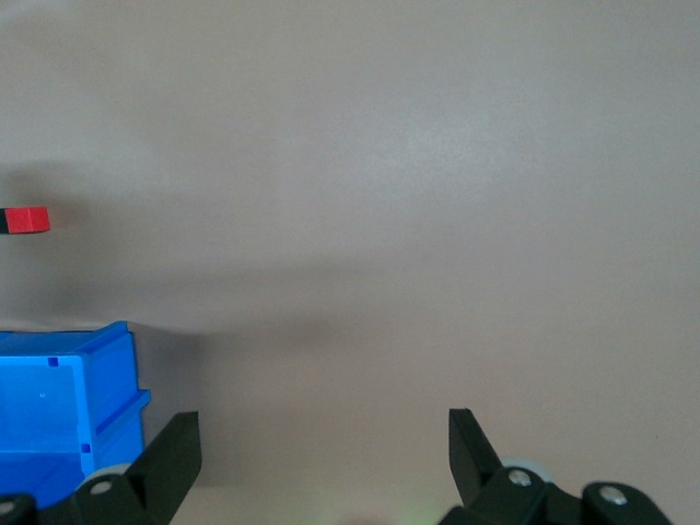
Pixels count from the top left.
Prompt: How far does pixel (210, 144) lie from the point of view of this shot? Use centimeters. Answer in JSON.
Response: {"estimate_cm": 61.4}

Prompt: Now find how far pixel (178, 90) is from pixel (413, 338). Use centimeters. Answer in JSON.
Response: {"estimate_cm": 50.2}

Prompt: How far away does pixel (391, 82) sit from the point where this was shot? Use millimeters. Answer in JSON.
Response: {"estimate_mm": 589}

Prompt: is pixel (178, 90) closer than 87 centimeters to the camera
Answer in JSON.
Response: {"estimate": true}

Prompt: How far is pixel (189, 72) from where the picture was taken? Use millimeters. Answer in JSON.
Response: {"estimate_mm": 599}

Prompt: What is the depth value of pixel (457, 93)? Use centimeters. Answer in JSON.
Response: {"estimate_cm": 58.7}

